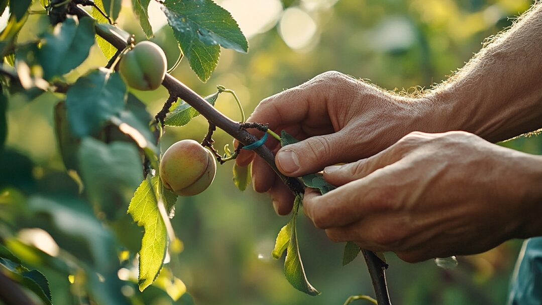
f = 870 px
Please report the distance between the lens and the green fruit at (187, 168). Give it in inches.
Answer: 23.8
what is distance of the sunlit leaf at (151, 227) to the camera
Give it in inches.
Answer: 20.9
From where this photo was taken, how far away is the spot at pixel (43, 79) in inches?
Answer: 17.7
